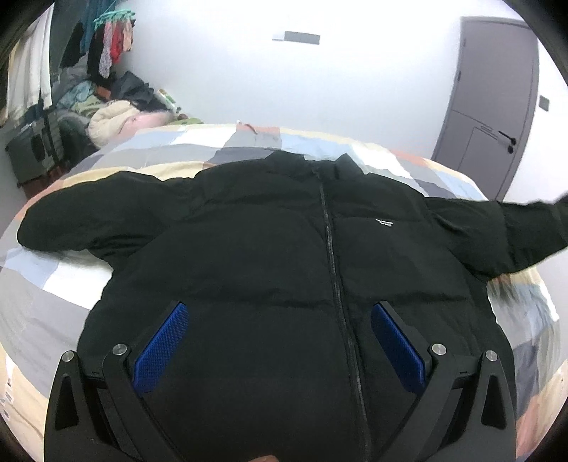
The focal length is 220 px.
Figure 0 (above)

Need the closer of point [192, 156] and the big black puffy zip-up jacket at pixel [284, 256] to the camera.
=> big black puffy zip-up jacket at pixel [284, 256]
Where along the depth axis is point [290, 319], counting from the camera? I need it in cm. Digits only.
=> 20.5
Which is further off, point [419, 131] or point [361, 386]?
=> point [419, 131]
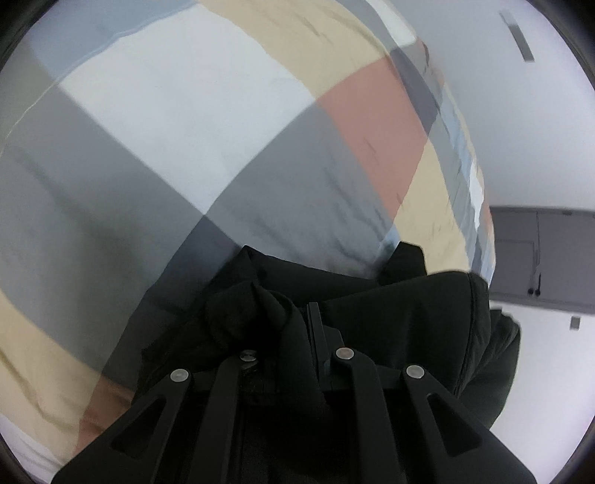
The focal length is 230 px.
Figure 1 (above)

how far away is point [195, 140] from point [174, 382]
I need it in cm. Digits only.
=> 14.1
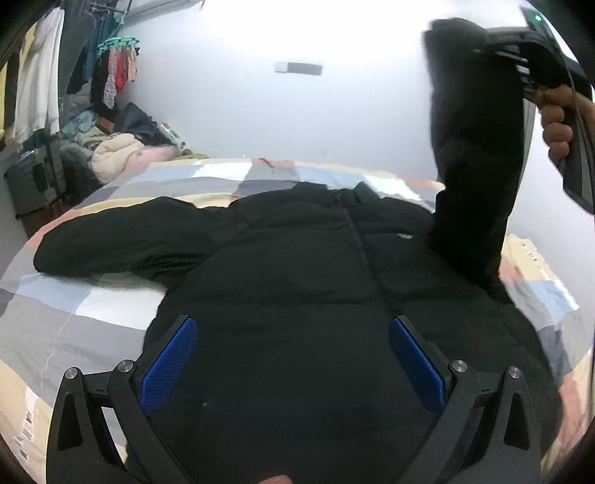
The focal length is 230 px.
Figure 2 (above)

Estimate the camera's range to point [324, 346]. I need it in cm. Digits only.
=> 21.4
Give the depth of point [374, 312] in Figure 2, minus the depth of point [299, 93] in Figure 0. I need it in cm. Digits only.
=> -114.5
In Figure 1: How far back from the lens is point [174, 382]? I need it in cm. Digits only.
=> 6.1
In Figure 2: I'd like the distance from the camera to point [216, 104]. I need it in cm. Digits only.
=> 144.9
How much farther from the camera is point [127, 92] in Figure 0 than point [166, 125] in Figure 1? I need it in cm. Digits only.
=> 95.2
